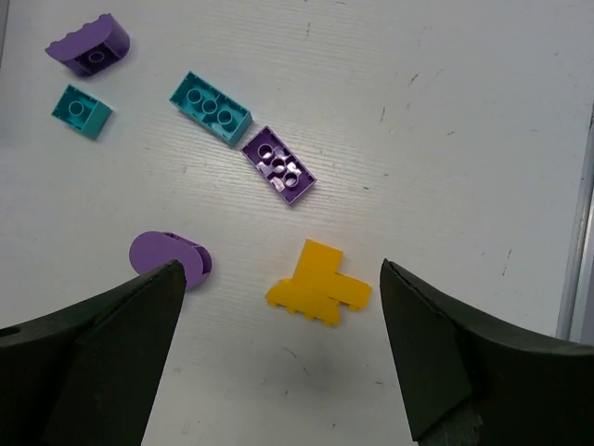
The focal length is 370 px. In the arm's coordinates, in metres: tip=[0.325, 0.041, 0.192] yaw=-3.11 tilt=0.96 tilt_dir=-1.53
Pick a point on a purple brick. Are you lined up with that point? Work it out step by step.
Purple brick: pixel (271, 157)
Where the gripper would land, going straight down: (293, 261)
Offset right in the picture: about -0.019 m
Offset up in the picture: about 0.088 m
Picture right, in the arm's axes = (cos(yaw), sin(yaw)) = (cos(-3.11), sin(-3.11)) = (-1.000, -0.032)
Picture up, in the arm's axes = (-sin(yaw), cos(yaw)) = (0.032, -1.000)
Move = offset right * picture right + offset up * picture up = -0.019 * (-1.000, -0.032) + 0.088 * (0.032, -1.000) = (0.022, -0.087) m
Goal = tip + move = (0.325, 0.041) + (0.022, -0.087) = (0.347, -0.046) m
Distance to move = sqrt(0.022^2 + (-0.087)^2) = 0.090 m
Lined up (within 0.02 m)? 0.090 >= 0.02, so no
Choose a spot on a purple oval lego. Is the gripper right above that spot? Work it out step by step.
Purple oval lego: pixel (153, 248)
Where the gripper would land, going straight down: (293, 261)
Offset right in the picture: about -0.114 m
Offset up in the picture: about 0.010 m
Picture right, in the arm's axes = (cos(yaw), sin(yaw)) = (cos(-3.11), sin(-3.11)) = (-1.000, -0.032)
Picture up, in the arm's axes = (-sin(yaw), cos(yaw)) = (0.032, -1.000)
Move = offset right * picture right + offset up * picture up = -0.114 * (-1.000, -0.032) + 0.010 * (0.032, -1.000) = (0.114, -0.006) m
Goal = tip + move = (0.325, 0.041) + (0.114, -0.006) = (0.439, 0.035) m
Distance to move = sqrt(0.114^2 + (-0.006)^2) = 0.114 m
Lined up (within 0.02 m)? 0.114 >= 0.02, so no
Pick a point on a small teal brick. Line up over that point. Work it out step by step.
Small teal brick: pixel (227, 120)
Where the gripper would land, going straight down: (293, 261)
Offset right in the picture: about -0.058 m
Offset up in the picture: about 0.122 m
Picture right, in the arm's axes = (cos(yaw), sin(yaw)) = (cos(-3.11), sin(-3.11)) = (-1.000, -0.032)
Picture up, in the arm's axes = (-sin(yaw), cos(yaw)) = (0.032, -1.000)
Move = offset right * picture right + offset up * picture up = -0.058 * (-1.000, -0.032) + 0.122 * (0.032, -1.000) = (0.062, -0.120) m
Goal = tip + move = (0.325, 0.041) + (0.062, -0.120) = (0.387, -0.079) m
Distance to move = sqrt(0.062^2 + (-0.120)^2) = 0.135 m
Lined up before moving (within 0.02 m)? 0.135 >= 0.02, so no
